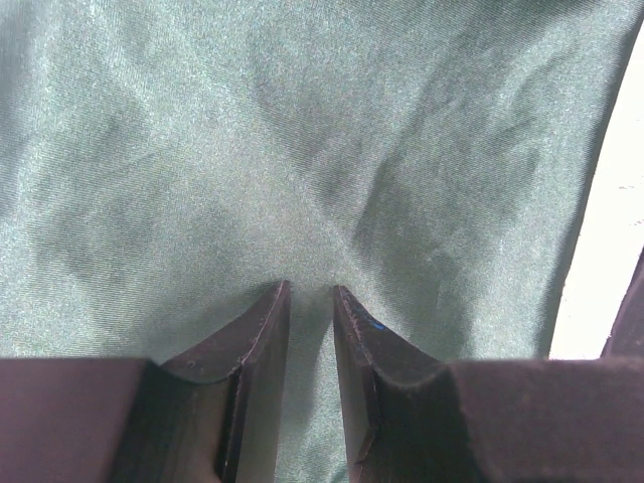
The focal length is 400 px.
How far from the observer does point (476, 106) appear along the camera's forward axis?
156mm

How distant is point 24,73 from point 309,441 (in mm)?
165

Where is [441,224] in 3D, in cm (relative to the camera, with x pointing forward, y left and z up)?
(16.2, -5.2, 0.8)

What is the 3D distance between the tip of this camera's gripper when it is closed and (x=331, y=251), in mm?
18

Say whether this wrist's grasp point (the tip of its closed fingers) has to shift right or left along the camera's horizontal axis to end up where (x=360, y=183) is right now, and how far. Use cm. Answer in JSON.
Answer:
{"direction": "right", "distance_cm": 1.9}

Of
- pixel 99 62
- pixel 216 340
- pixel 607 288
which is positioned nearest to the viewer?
pixel 216 340

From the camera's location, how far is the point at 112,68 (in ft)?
0.39

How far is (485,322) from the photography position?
0.18 m

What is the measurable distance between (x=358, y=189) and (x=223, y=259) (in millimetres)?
56

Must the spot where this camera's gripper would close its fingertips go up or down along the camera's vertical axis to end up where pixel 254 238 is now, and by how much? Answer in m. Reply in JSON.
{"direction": "up", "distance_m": 0.020}

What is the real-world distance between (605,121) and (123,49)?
195 millimetres

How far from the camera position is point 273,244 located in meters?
0.14

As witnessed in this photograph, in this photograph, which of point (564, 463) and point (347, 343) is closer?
point (564, 463)

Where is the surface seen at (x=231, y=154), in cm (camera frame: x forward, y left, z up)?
(13.5, 2.8, 3.1)

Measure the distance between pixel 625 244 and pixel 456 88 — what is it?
0.390 feet

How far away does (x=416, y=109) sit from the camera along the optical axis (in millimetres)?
151

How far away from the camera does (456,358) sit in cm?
17.3

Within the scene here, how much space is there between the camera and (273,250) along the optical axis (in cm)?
14.5

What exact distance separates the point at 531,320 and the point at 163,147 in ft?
0.57

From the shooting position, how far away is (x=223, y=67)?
0.424 ft

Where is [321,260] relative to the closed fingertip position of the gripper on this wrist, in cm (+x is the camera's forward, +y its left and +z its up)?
(0.1, -0.4, 1.2)

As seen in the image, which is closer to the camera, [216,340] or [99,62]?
[216,340]

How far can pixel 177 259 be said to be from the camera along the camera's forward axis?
137 mm

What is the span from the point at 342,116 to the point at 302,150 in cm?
2.0

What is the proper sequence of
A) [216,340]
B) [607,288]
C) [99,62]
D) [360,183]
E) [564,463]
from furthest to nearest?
[607,288], [360,183], [99,62], [216,340], [564,463]

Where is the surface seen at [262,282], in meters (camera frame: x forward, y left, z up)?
(0.147, 0.019, -0.014)

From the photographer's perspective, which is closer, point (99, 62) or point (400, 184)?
point (99, 62)
